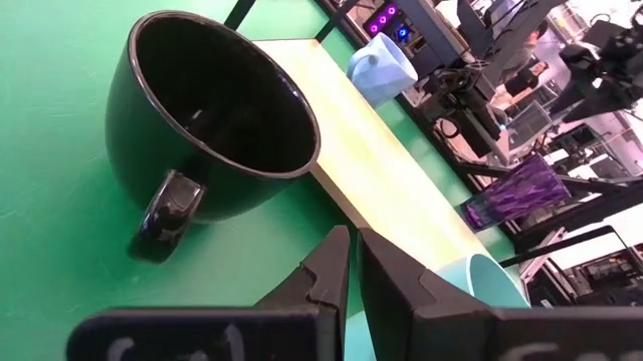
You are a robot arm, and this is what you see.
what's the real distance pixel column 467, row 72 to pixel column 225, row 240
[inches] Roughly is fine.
approx 24 in
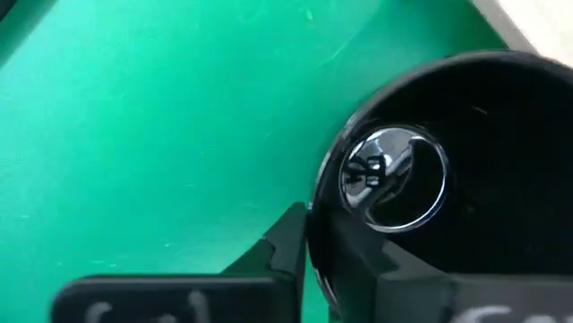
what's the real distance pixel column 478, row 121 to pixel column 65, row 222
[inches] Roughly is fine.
approx 10 in
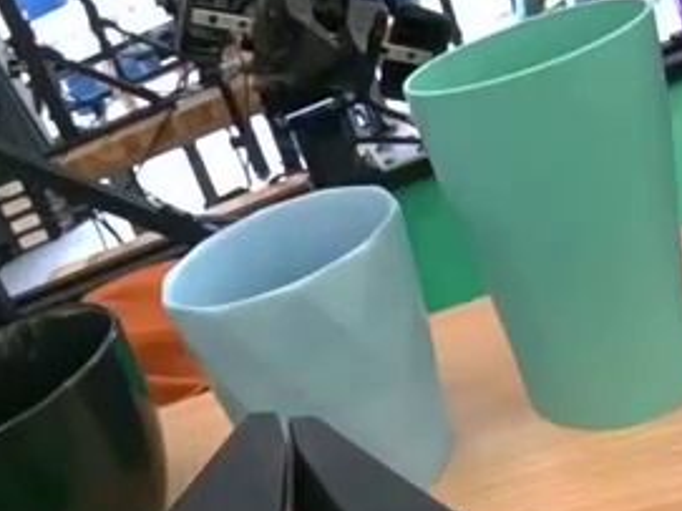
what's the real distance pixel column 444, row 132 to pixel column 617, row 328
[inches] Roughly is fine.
approx 3 in
